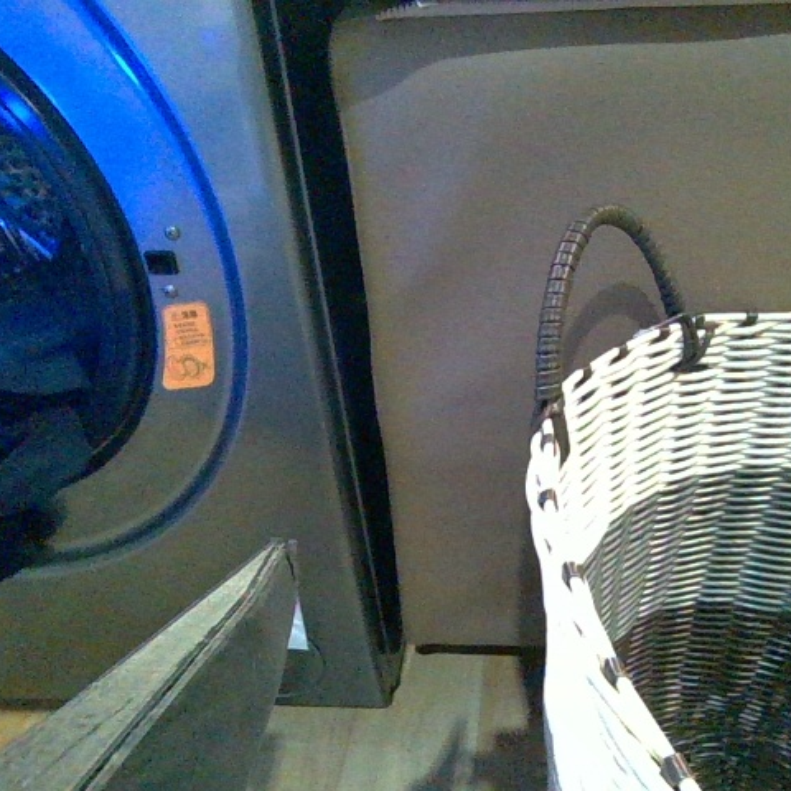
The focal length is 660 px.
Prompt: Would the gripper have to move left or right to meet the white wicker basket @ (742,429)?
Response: right

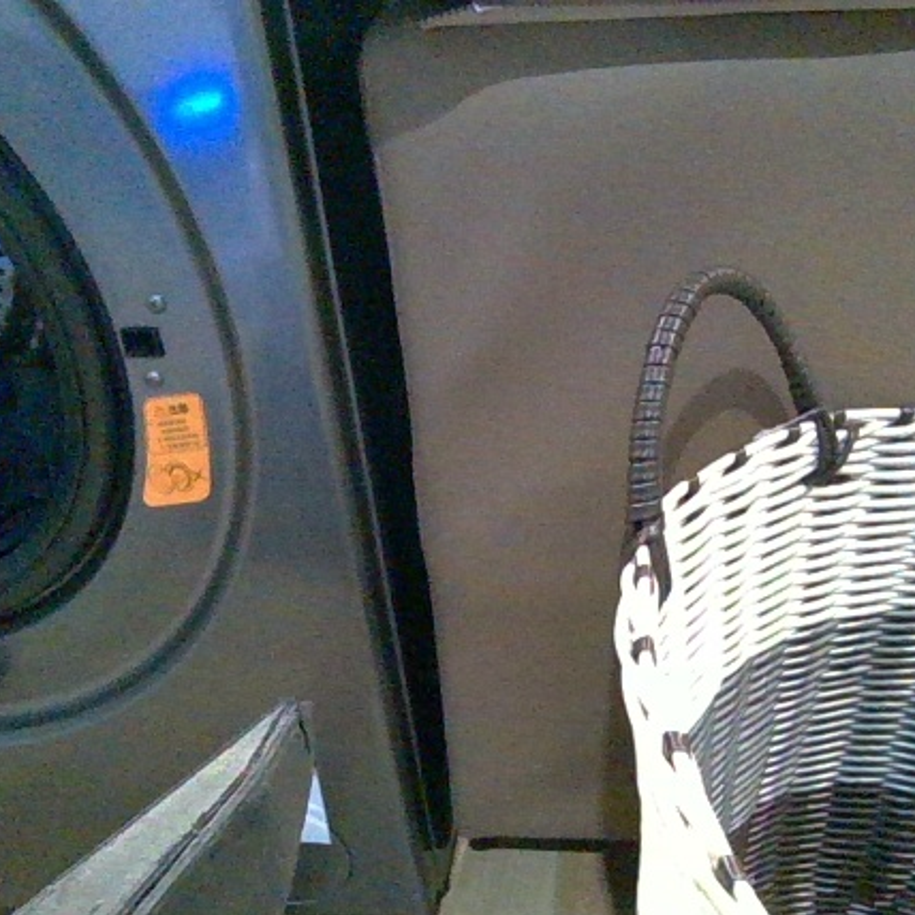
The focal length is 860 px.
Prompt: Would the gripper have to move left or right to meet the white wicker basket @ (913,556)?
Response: right

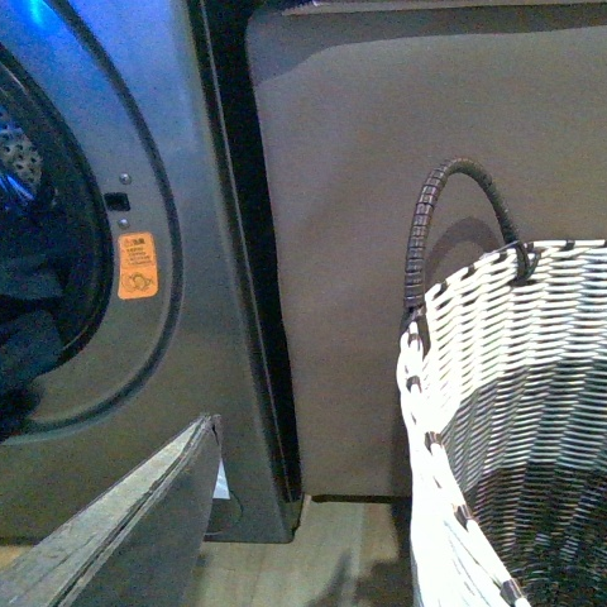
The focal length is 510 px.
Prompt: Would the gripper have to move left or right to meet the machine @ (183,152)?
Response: left

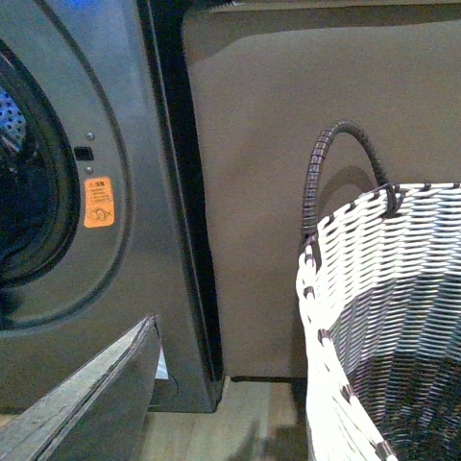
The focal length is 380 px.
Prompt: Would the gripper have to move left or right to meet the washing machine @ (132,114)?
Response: left

